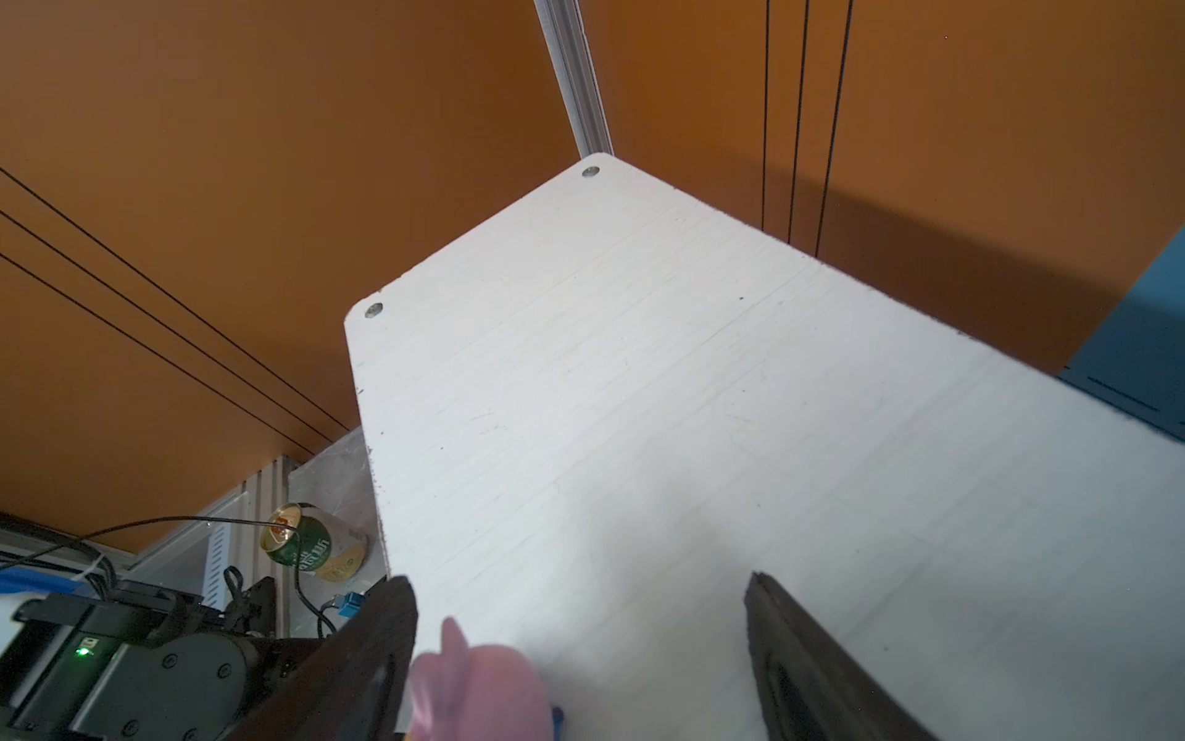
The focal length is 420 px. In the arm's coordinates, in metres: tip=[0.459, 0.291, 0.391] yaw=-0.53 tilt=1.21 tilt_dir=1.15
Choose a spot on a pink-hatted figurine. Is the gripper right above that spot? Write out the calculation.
Pink-hatted figurine: pixel (479, 696)
Going straight down, the gripper lands at: (609, 626)
Gap right in the picture ~ -0.016 m
Gap up in the picture ~ -0.018 m
Picture right, in the arm's axes = (cos(yaw), sin(yaw)) = (cos(-0.53), sin(-0.53)) = (0.863, -0.506)
Picture up, in the arm's axes = (-sin(yaw), cos(yaw)) = (0.506, 0.863)
Move = gap right * picture right + gap up * picture up = -0.016 * (0.863, -0.506) + (-0.018) * (0.506, 0.863) = (-0.023, -0.007) m
Target = tip + move = (0.459, 0.291) + (-0.023, -0.007) = (0.436, 0.284) m
Distance to move = sqrt((-0.023)**2 + (-0.007)**2) = 0.024 m
Lined up (within 0.02 m)? 0.024 >= 0.02, so no
